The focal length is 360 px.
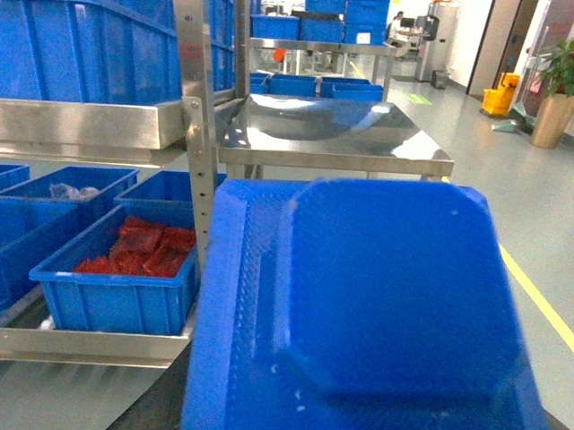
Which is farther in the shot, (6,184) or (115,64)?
(6,184)

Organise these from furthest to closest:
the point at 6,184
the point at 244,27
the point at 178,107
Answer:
the point at 6,184 → the point at 244,27 → the point at 178,107

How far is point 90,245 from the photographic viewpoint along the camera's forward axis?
1.06 meters

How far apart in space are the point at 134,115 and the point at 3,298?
69.9 cm

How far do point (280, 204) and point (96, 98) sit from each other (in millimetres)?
638

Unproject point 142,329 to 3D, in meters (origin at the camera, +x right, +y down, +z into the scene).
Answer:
(-0.379, 0.263, 0.891)

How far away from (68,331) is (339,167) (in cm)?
76.6

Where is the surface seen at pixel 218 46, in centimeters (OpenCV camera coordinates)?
(-24.2, -55.7, 113.0)

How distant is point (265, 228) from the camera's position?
0.08 m

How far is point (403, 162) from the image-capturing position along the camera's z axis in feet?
2.80

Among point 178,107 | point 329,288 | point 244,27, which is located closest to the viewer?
point 329,288

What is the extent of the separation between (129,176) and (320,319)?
172.0 centimetres

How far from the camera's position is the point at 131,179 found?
5.341 feet

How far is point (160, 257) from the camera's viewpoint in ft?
3.64

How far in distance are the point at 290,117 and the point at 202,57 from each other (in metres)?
0.47

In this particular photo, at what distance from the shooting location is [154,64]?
2.529 feet

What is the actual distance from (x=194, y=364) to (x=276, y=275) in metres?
0.02

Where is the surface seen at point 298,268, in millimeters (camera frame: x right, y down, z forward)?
(0, 8, 65)

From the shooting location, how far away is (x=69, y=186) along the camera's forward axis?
149.7 centimetres

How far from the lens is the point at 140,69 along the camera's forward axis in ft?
2.31

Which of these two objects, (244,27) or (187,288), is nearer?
(187,288)

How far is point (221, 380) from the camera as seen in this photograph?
6.2 cm

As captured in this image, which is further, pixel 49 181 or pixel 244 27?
pixel 49 181
